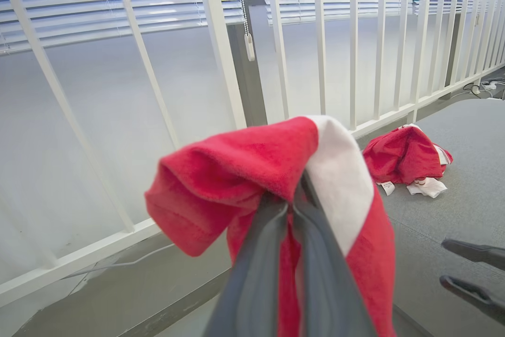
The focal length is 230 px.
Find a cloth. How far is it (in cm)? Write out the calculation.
Position in the image: (405, 159)
Edge pixels: (398, 128), (415, 180)
Span in pixels = sqrt((415 - 398)^2 + (180 - 128)^2) = 55 px
Physical span: about 12.1 cm
Distance = focal length * physical span / span in pixels = 230 * 12.1 / 55 = 50.6 cm
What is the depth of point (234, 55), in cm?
88.2
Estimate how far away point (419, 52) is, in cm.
126.3
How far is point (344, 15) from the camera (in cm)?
97.9
